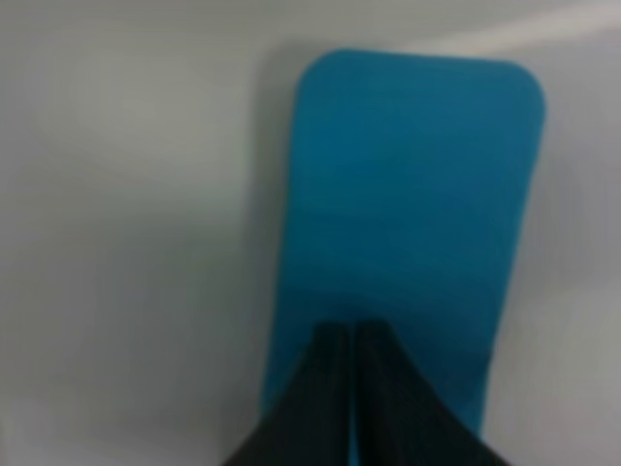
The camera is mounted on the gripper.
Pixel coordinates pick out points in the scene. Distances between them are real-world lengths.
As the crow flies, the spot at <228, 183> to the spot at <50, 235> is 39 mm.
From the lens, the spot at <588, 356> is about 114 mm away.
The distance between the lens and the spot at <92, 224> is 120 mm.
